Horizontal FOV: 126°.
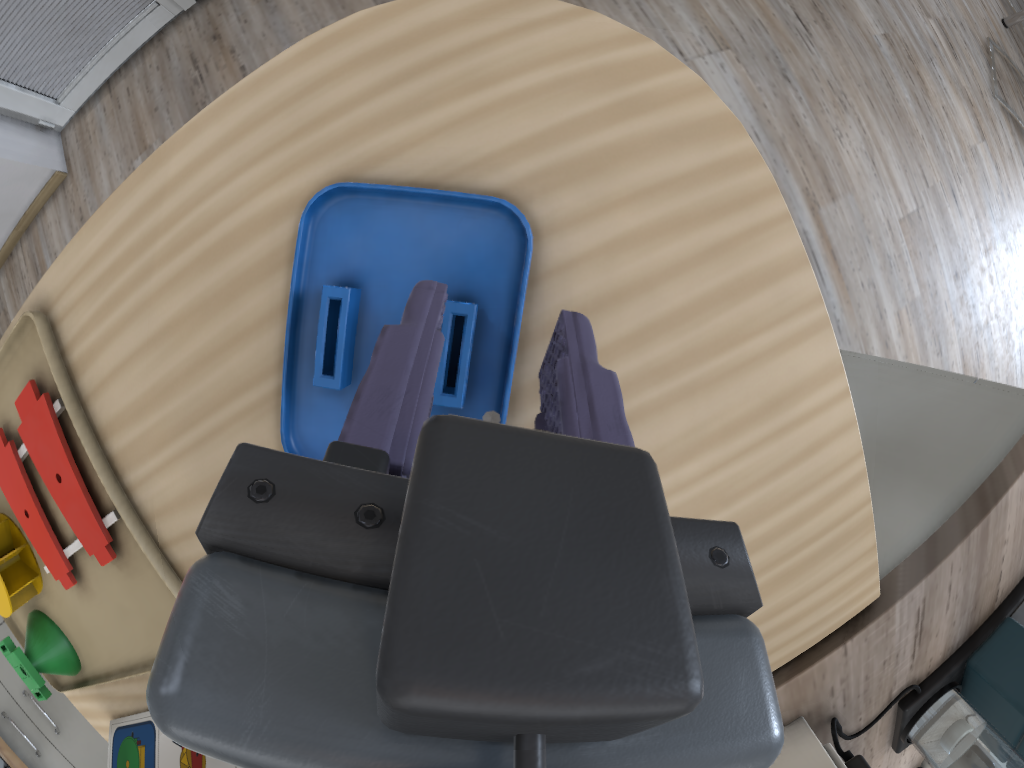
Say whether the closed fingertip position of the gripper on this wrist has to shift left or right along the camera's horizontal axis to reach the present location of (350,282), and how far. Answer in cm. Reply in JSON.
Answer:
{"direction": "left", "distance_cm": 8.5}

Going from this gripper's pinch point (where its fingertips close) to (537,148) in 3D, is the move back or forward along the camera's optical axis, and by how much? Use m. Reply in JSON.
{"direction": "forward", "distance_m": 0.081}

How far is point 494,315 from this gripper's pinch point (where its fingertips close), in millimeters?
95

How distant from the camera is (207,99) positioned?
100.1 centimetres

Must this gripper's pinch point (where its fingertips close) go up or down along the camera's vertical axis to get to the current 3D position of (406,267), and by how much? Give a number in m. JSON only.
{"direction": "up", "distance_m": 0.045}

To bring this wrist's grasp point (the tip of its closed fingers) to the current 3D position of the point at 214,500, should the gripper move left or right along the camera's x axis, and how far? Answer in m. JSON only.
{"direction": "left", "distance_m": 0.040}

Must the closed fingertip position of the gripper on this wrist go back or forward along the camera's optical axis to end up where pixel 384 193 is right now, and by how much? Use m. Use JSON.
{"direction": "forward", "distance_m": 0.077}

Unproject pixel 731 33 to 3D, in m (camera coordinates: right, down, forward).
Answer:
(0.657, -1.050, 1.008)

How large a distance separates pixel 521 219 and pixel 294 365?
0.152m

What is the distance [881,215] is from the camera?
3.646 feet

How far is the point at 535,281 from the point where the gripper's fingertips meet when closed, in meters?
0.104

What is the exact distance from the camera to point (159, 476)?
26.6 cm

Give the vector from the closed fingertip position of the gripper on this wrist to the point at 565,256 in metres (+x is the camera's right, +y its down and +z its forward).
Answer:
(0.035, -0.052, 0.092)

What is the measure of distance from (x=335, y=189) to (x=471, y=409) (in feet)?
0.477

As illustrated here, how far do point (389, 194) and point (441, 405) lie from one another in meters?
0.119

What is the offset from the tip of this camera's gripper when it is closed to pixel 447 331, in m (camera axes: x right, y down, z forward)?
(-0.027, -0.008, 0.074)

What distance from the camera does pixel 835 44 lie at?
1.003 meters

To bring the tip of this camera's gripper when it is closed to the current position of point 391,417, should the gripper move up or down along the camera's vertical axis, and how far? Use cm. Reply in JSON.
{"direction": "down", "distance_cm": 2.5}

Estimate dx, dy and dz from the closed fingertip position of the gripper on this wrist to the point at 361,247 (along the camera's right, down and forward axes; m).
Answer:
(-0.078, -0.057, 0.084)

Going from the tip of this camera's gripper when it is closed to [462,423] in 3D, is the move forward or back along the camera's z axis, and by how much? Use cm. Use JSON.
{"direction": "back", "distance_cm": 10.2}
